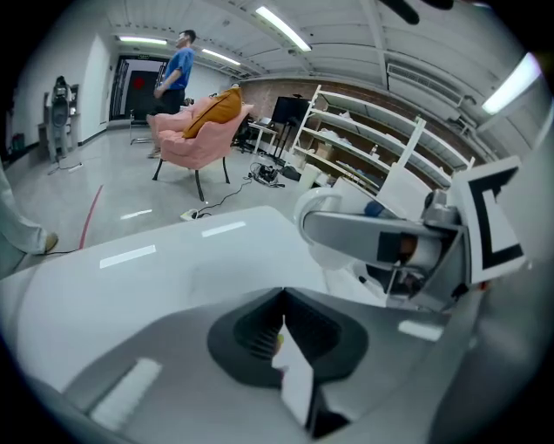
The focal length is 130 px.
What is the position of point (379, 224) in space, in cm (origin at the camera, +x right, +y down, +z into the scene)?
(6.4, 0.2, 7.0)

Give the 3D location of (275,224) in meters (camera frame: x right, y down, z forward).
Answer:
(-0.004, 0.007, 0.354)

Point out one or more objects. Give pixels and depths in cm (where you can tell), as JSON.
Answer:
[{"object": "tabletop", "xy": [155, 260]}, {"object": "pink armchair", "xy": [199, 140], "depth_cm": 74.0}, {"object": "bowl", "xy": [331, 257]}]

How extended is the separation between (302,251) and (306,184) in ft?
7.30

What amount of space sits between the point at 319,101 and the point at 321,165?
167.8 centimetres

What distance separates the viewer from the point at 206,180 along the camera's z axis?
1.30m

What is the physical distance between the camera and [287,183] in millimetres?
2155

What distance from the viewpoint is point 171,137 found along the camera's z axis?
2.433 feet

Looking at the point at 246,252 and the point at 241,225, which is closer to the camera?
the point at 246,252

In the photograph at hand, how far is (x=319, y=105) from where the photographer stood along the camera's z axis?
2432 millimetres

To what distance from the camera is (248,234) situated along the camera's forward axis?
290mm

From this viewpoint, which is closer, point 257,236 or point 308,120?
point 257,236

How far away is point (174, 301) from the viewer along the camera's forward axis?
0.14 meters

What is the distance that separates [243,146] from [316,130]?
1904 millimetres

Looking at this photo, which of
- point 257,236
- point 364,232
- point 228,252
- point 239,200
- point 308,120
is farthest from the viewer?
point 308,120

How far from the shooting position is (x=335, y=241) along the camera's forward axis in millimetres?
92

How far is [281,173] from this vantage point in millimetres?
2496

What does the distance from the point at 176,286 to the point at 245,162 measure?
2509 mm
